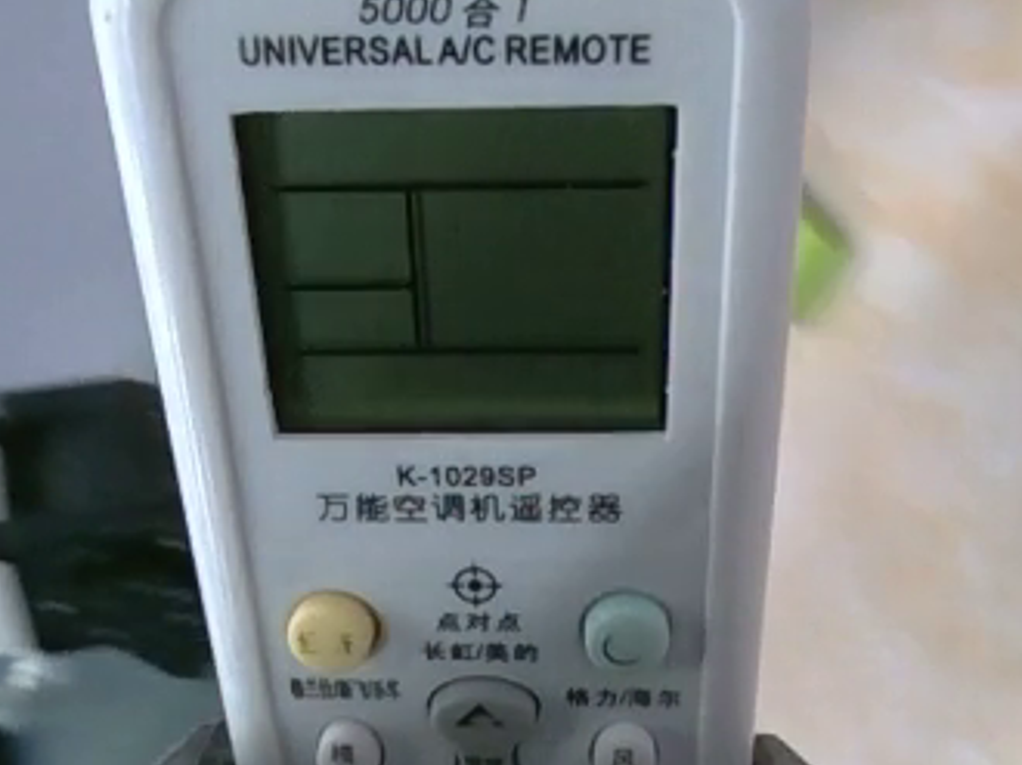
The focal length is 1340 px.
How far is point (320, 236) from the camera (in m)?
0.096
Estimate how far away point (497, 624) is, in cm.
11.3
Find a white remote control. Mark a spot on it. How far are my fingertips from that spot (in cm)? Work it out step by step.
Where the fingertips would meet: at (503, 761), depth ≈ 14.9 cm
White remote control: at (459, 41), depth ≈ 8.8 cm
Forward = object depth - fingertip depth = 8.8 - 14.9 = -6.1 cm
Right of the fingertips ≈ -0.1 cm
Down from the fingertips ≈ -5.6 cm
Total distance = √(forward² + right² + down²) = √((-6.1)² + (-0.1)² + (-5.6)²) = 8.3 cm
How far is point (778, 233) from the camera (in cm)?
9.6
